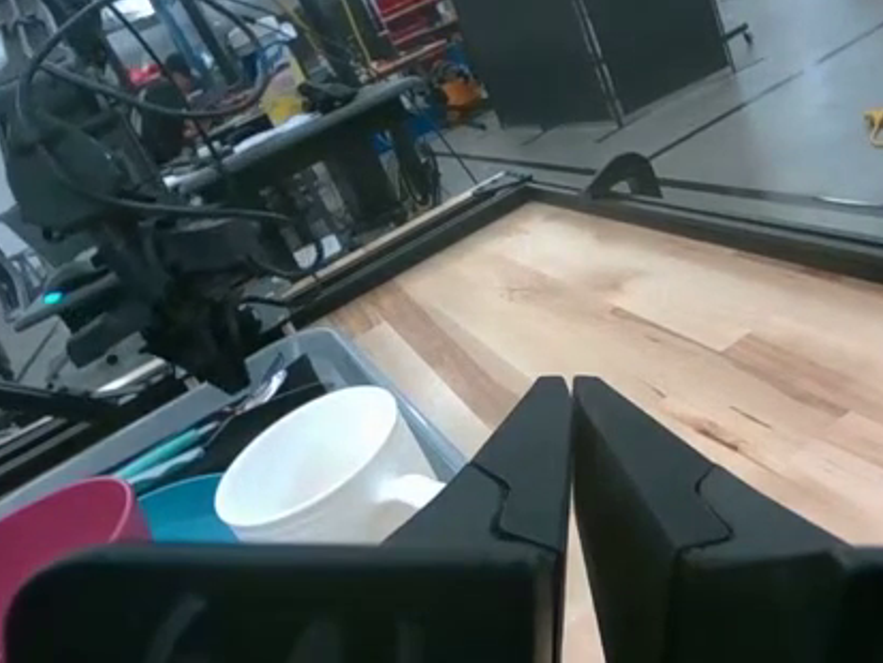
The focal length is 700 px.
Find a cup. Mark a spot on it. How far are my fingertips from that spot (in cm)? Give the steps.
Where the fingertips would meet: at (567, 398), depth ≈ 10.9 cm
Cup: at (330, 480), depth ≈ 27.1 cm
Forward = object depth − fingertip depth = 27.1 − 10.9 = 16.2 cm
Right of the fingertips ≈ -7.7 cm
Down from the fingertips ≈ 6.0 cm
Distance = √(forward² + right² + down²) = √(16.2² + (-7.7)² + 6.0²) = 18.9 cm
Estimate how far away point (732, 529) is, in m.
0.060
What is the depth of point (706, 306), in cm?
46.3
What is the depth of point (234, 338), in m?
0.556
